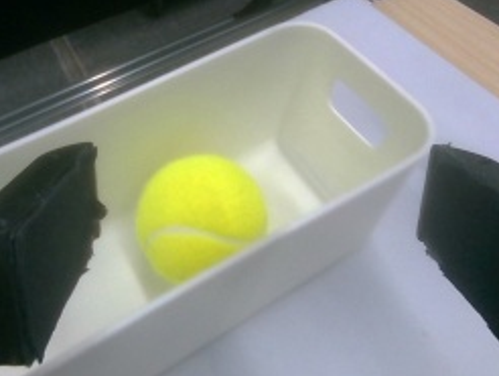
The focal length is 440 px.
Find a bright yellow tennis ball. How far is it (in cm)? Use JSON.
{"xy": [201, 208], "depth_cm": 20.6}
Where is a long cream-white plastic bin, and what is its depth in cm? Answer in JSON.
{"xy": [282, 102], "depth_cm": 26.5}
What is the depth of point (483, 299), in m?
0.080
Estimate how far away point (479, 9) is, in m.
1.390
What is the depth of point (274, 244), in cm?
16.2
